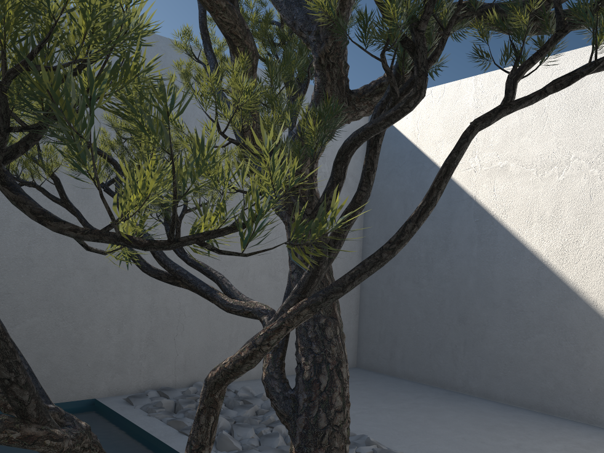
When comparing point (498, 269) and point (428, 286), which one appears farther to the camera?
point (428, 286)

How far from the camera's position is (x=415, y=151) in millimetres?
5262

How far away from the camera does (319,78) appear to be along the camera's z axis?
1.32 m

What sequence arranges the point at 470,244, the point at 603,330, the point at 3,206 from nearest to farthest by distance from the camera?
the point at 3,206, the point at 603,330, the point at 470,244

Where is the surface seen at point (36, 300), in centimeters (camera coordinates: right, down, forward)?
(-180, 50, 367)

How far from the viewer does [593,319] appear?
386cm

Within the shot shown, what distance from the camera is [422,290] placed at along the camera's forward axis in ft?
16.5

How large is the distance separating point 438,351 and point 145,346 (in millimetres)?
2543

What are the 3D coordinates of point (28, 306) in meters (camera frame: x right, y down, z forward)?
(-1.84, 0.54, 3.63)

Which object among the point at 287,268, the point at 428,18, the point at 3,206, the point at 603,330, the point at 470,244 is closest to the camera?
the point at 428,18

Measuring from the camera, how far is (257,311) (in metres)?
1.55

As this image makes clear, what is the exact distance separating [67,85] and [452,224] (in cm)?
481

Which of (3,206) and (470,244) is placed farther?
(470,244)

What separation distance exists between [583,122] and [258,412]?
3.16m

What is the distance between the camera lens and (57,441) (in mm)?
718

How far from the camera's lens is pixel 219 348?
4.56m

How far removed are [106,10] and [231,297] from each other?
4.30 ft

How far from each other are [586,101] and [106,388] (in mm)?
4118

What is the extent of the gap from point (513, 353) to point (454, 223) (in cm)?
123

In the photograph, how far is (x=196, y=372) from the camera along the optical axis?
14.5ft

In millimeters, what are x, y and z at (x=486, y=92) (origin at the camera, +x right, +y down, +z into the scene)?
(1566, -1134, 4729)

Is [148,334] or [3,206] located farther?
[148,334]

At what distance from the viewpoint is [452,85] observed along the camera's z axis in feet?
16.4
